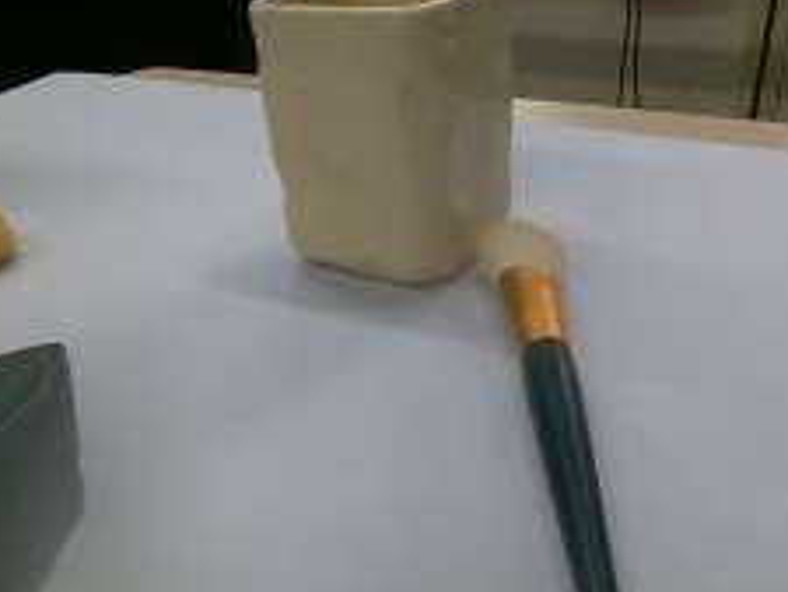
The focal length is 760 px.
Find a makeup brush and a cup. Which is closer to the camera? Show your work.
Makeup brush: at (520, 253), depth ≈ 29.0 cm
Cup: at (379, 36), depth ≈ 25.1 cm
Compare the depths: 25.1 < 29.0
Answer: cup
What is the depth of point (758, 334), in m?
0.259
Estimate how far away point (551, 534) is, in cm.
19.7
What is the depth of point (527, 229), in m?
0.300
